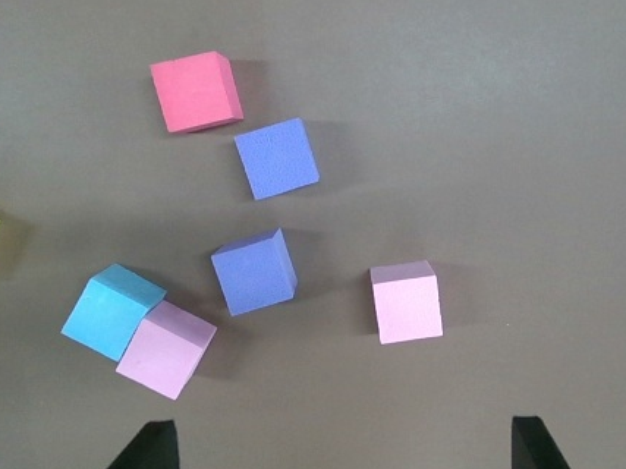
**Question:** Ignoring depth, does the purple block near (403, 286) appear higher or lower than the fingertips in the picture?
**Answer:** Higher

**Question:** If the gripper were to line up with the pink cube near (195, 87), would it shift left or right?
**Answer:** Left

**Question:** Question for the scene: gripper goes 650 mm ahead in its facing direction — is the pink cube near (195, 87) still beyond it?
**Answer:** No

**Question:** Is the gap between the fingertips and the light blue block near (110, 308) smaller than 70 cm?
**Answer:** Yes

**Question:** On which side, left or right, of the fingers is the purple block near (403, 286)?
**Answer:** Right

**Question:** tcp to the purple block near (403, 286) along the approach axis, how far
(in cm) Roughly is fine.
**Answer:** About 37 cm

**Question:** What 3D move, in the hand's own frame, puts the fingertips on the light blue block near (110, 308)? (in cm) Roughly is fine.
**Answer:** 24 cm to the left, 6 cm down, 36 cm forward

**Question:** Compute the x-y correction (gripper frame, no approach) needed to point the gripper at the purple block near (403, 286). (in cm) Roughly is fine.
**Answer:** 3 cm to the right, 4 cm down

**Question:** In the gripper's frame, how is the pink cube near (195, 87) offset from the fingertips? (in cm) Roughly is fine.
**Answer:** 15 cm to the left, 14 cm up, 35 cm forward

